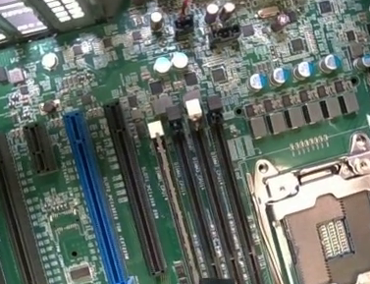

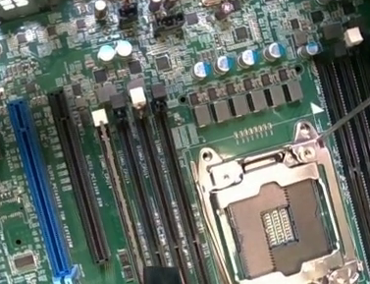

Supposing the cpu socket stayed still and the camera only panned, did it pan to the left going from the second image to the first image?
Yes

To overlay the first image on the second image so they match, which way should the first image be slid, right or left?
Left

